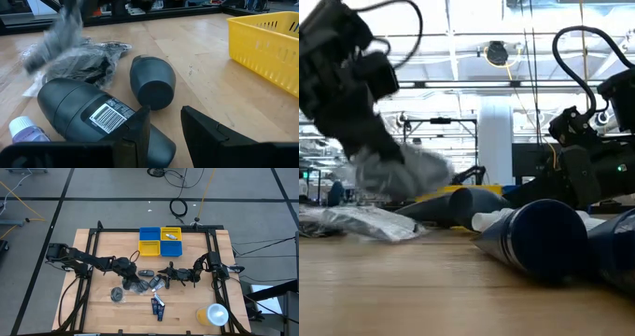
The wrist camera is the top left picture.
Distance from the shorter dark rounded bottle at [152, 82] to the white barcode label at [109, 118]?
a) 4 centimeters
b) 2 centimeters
a)
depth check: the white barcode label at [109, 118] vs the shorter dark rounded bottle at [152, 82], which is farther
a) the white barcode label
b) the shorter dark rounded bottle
b)
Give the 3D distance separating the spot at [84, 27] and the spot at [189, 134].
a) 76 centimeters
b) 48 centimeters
b)
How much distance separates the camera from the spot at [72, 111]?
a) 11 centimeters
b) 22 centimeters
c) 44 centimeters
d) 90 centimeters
a)
